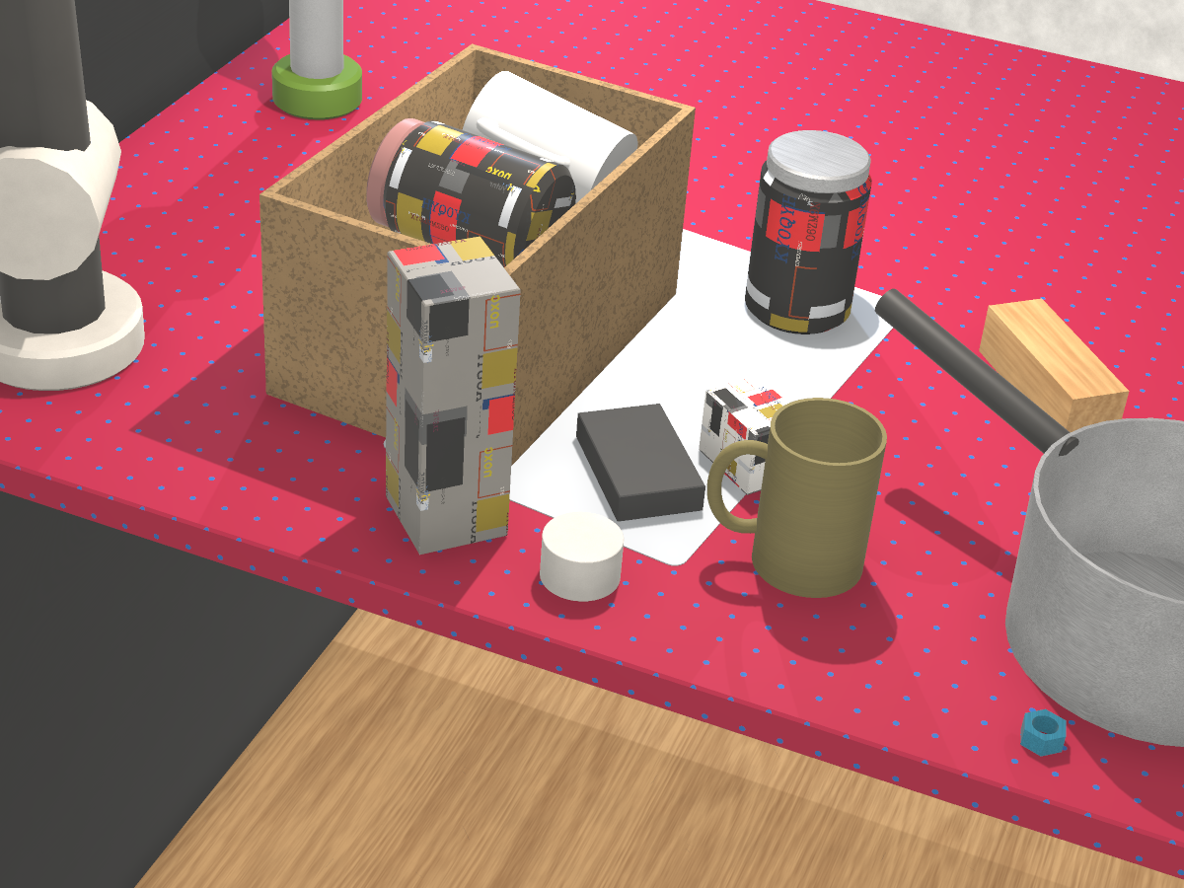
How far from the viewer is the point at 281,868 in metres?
2.334

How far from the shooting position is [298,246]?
4.720ft

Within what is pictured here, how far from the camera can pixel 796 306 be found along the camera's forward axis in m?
1.626

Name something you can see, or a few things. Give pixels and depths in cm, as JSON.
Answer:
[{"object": "mug", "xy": [810, 495], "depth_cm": 133.1}]

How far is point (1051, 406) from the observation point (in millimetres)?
1551

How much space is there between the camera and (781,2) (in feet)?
7.171

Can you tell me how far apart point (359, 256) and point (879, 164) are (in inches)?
25.88

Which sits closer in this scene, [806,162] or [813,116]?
[806,162]

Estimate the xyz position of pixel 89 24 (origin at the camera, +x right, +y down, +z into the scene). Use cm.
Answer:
(-42.8, -35.8, 173.8)

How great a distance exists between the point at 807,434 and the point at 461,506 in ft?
0.789

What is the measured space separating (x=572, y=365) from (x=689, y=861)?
1.026m

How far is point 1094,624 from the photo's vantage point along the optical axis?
4.129 feet

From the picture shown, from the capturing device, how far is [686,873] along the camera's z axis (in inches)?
93.22

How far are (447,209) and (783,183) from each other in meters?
0.281

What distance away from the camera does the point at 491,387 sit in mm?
1330

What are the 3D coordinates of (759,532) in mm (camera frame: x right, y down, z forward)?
(113, 60, 1384)

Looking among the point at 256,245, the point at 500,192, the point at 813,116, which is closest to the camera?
the point at 500,192

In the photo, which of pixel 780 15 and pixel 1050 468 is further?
pixel 780 15
